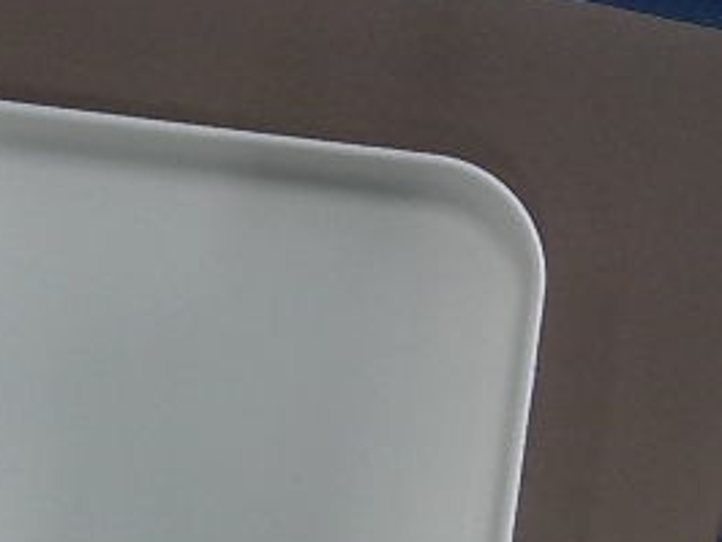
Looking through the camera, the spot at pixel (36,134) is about 36.1 cm away.
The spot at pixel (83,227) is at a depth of 36.0 cm.
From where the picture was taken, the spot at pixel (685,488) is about 34.5 cm away.
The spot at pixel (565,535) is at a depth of 34.7 cm.
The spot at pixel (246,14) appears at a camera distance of 36.1 cm.
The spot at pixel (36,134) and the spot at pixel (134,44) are 3.7 cm apart.
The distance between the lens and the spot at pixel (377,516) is 34.9 cm.
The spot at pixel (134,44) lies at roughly 36.3 cm from the camera.
